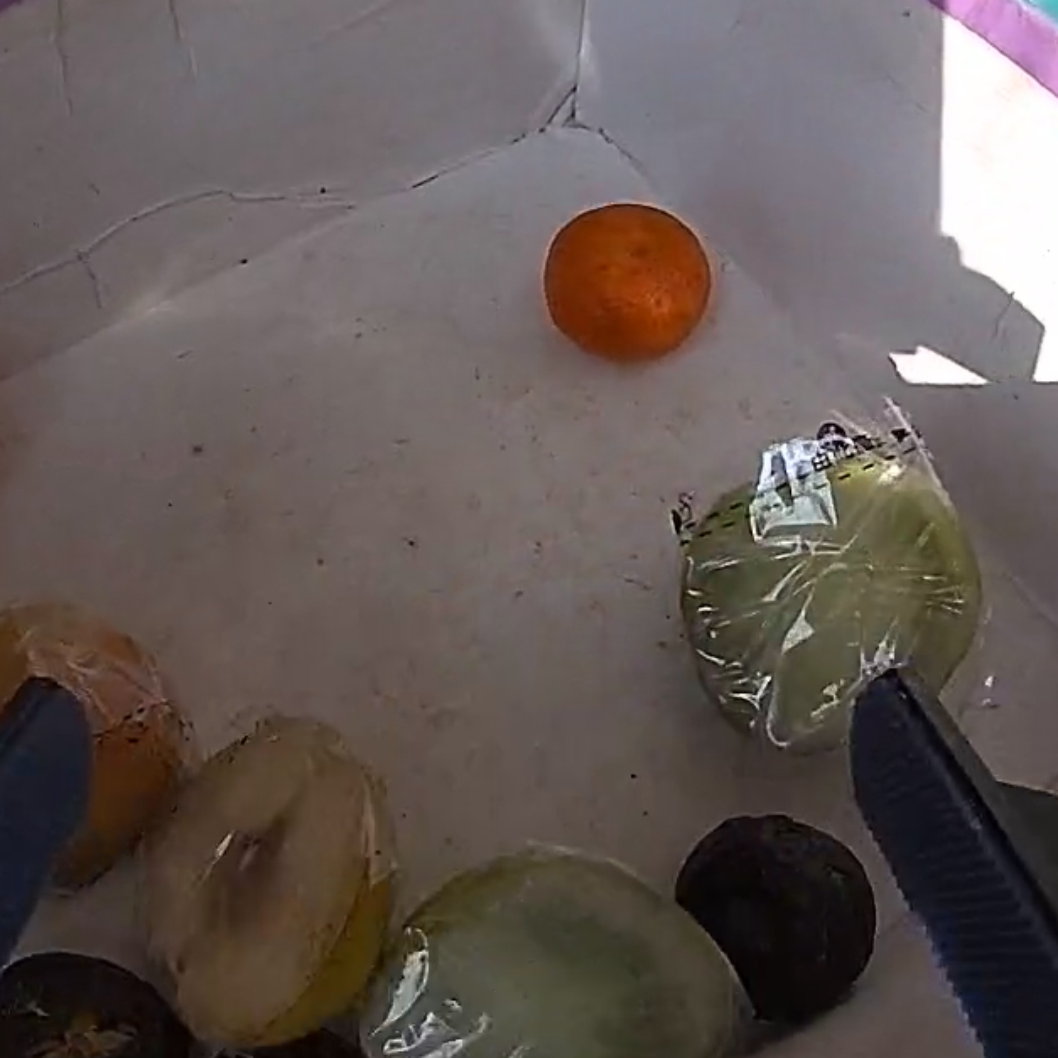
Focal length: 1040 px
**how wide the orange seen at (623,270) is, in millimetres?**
About 42 millimetres

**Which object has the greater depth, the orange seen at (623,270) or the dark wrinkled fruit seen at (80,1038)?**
The orange

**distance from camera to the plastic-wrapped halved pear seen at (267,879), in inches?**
About 6.7 inches

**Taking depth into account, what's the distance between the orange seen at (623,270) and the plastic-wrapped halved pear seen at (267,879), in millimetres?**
About 160 millimetres

